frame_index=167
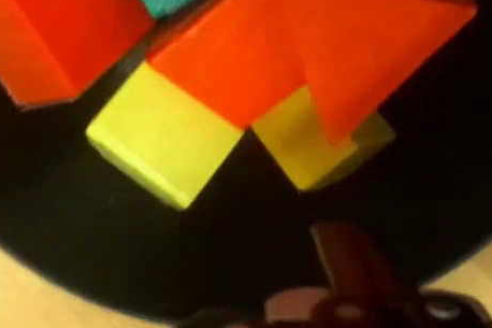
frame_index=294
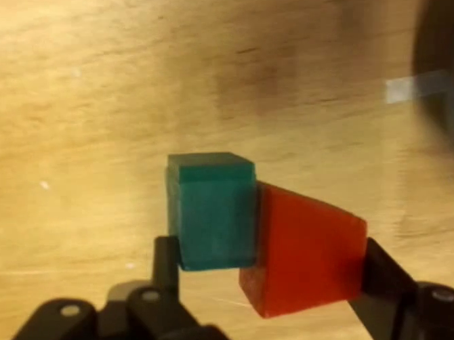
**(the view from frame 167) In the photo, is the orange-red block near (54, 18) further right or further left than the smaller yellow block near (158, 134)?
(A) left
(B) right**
(A) left

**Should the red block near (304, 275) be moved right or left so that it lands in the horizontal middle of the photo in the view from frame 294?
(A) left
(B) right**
(A) left

